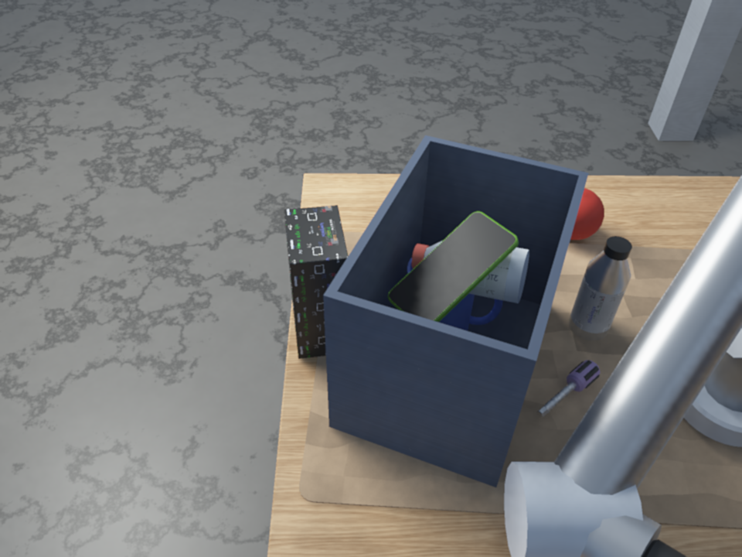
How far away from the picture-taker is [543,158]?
7.851 feet

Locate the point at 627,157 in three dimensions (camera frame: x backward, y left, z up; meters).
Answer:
(-2.412, -0.949, 0.447)

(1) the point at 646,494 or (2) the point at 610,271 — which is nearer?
(1) the point at 646,494

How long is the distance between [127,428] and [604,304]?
3.867ft

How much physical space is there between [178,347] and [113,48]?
1856mm

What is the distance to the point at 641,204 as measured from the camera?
1082 mm

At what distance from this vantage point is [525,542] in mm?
560

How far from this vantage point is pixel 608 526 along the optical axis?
555mm

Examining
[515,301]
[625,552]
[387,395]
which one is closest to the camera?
[625,552]

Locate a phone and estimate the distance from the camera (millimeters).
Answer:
(454,268), 709 millimeters

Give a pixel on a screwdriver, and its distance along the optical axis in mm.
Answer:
(574, 383), 793 mm

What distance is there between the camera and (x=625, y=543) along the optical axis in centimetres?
54.4

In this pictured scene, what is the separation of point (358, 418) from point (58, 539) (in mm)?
971

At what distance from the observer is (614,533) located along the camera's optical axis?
0.550 metres

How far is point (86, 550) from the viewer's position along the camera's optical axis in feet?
4.392

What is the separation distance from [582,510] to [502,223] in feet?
1.276

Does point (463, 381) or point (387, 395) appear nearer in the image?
point (463, 381)

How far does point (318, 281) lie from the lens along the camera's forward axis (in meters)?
0.743

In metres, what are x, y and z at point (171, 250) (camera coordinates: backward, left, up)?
(-1.996, 0.608, 0.086)
